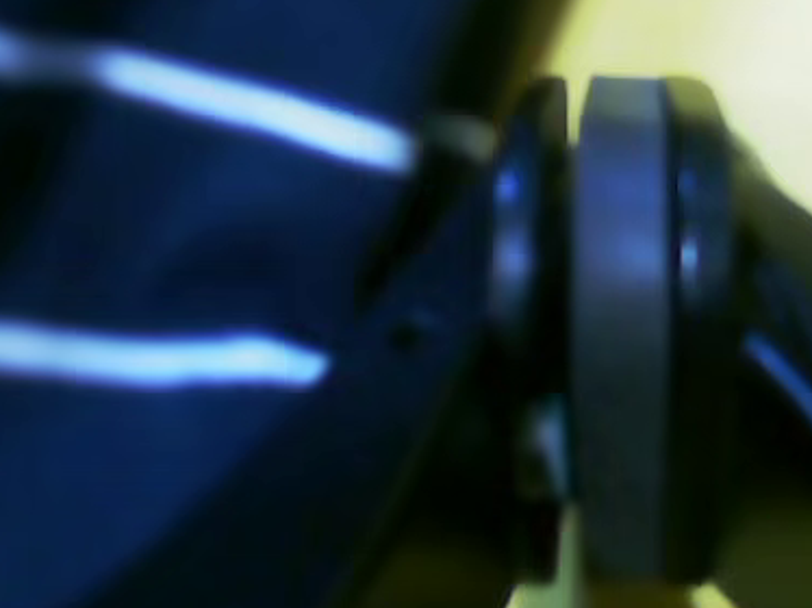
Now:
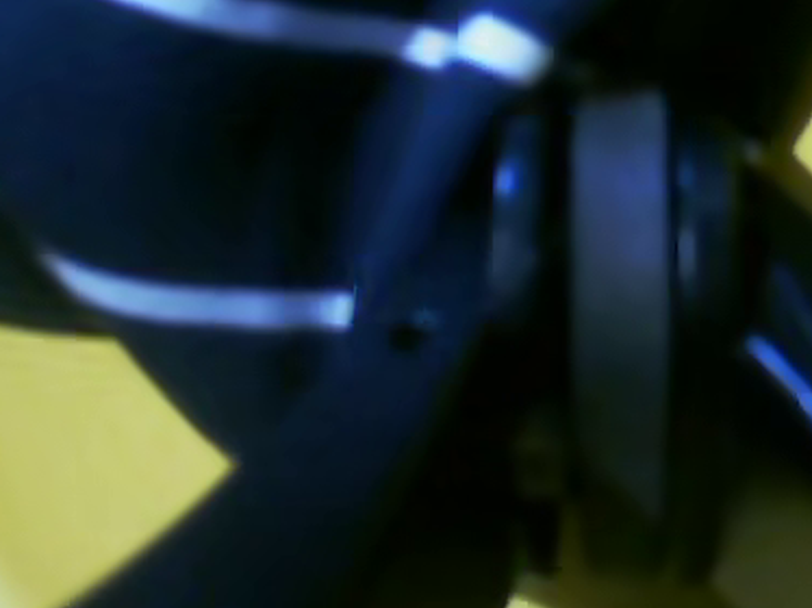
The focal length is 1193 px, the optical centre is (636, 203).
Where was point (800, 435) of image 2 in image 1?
on the gripper
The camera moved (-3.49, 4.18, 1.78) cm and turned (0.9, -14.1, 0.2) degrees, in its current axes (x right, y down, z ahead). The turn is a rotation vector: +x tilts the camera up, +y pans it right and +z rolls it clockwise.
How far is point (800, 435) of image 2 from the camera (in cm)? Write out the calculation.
Same point in image 1: it moves with the camera, so can't triangulate
Estimated depth ≈ 8.3 cm
